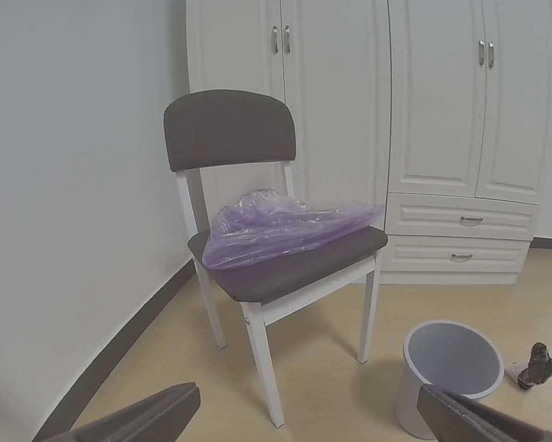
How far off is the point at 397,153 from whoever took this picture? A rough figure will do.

879 mm

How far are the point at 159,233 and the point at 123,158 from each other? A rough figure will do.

376 mm

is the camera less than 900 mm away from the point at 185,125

Yes

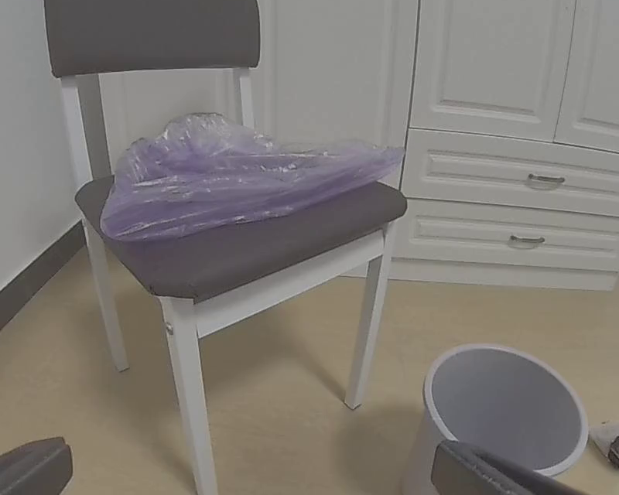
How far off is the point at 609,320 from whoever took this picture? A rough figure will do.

1056 mm

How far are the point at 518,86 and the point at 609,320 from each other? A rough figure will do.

726 mm

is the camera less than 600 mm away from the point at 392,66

No

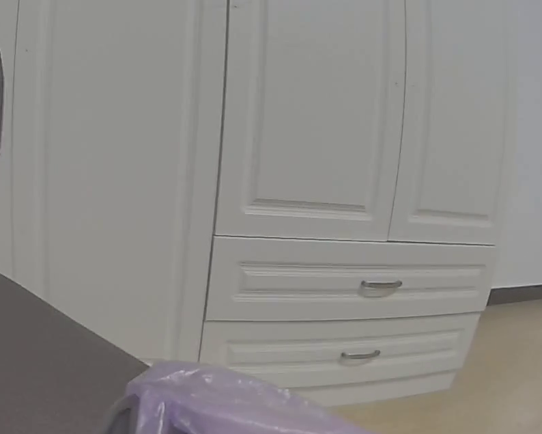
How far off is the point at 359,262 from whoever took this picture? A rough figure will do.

801 mm

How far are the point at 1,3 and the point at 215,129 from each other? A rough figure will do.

486 mm

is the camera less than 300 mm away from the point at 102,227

No

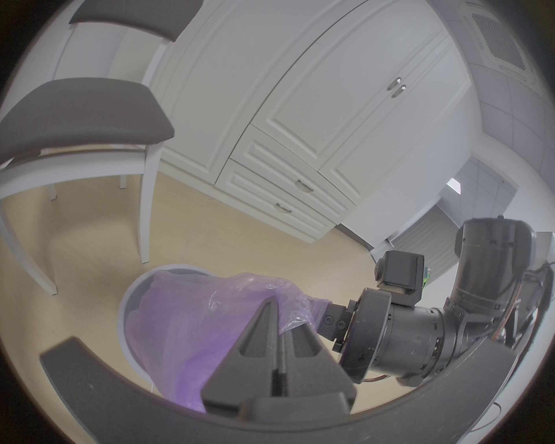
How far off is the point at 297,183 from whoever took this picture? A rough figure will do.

763 mm

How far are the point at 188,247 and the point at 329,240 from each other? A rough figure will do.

1255 mm

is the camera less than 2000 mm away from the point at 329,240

Yes

